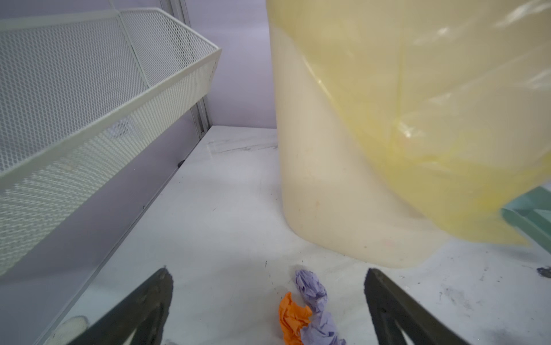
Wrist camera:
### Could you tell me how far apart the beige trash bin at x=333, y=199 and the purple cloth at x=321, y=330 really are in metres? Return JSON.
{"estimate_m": 0.103}

